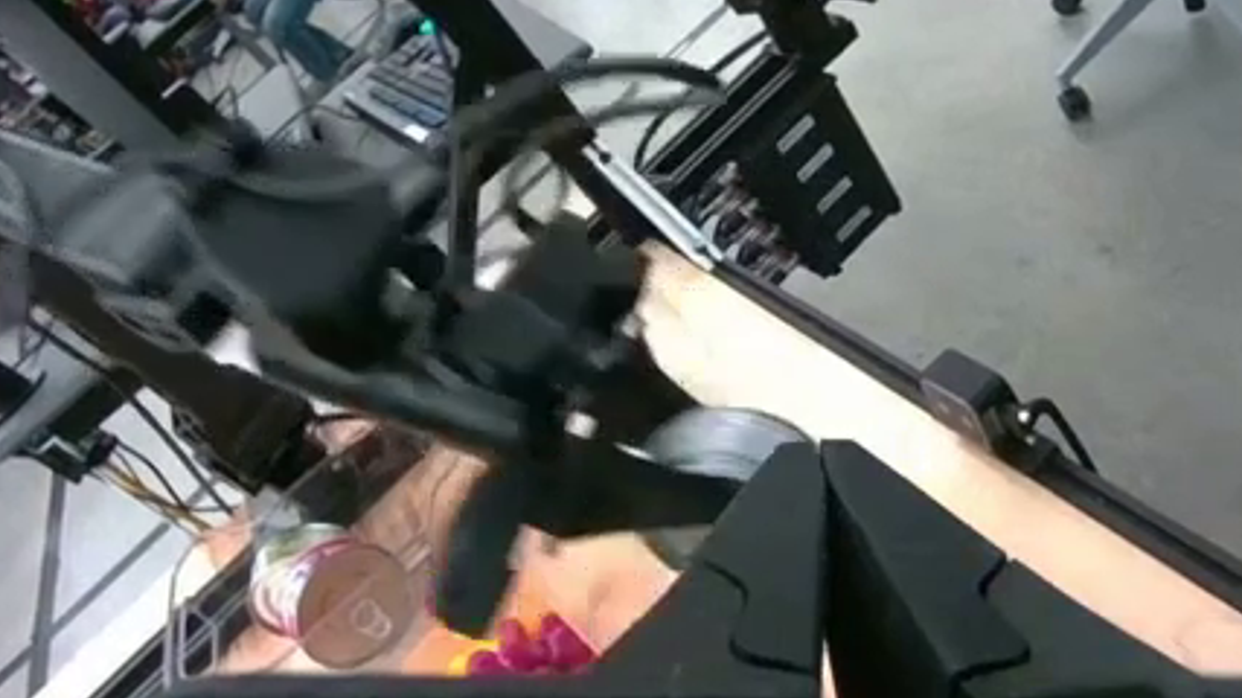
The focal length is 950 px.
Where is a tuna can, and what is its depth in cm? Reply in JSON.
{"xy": [330, 583], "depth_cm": 64.4}
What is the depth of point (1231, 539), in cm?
127.1
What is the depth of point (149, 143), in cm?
83.9
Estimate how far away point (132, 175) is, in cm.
41.7
